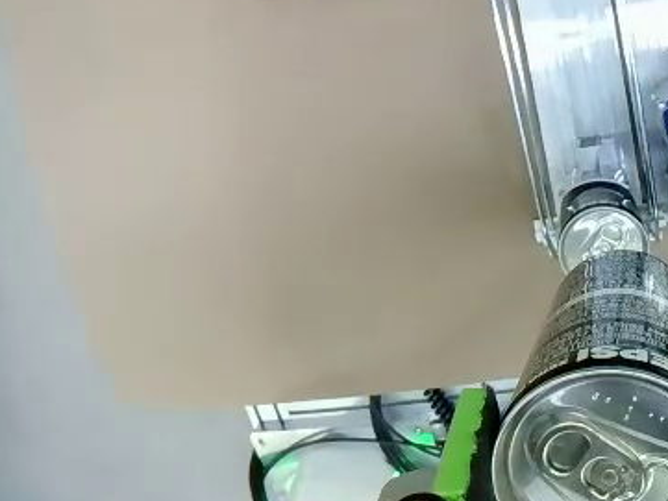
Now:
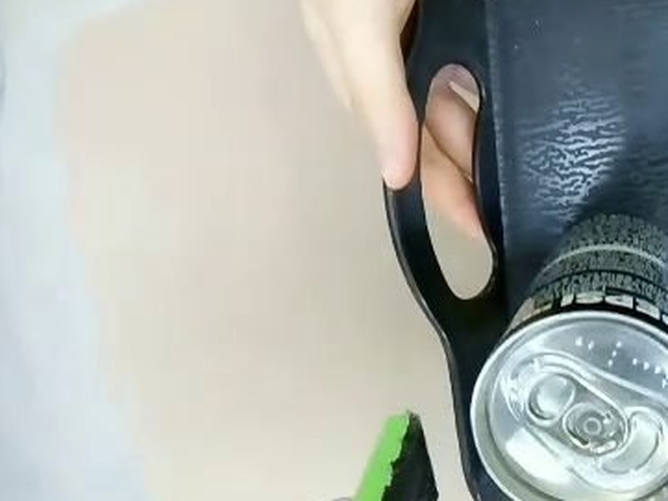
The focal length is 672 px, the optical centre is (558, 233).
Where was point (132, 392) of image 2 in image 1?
[45, 164]
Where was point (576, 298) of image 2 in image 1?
moved
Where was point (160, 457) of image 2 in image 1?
[71, 226]
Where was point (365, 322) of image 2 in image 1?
[235, 25]
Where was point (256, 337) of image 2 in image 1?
[145, 67]
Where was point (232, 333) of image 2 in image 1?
[125, 71]
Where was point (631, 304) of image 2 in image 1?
moved
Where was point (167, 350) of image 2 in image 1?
[73, 107]
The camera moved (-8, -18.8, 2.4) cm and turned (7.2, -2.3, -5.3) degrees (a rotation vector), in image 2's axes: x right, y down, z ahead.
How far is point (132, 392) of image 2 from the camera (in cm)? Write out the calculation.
Same point in image 1: (45, 164)
Lens distortion: too large to triangulate
Depth: about 50.7 cm
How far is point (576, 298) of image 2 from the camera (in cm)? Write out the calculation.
Same point in image 1: it moved, so can't triangulate
Depth: about 18.0 cm
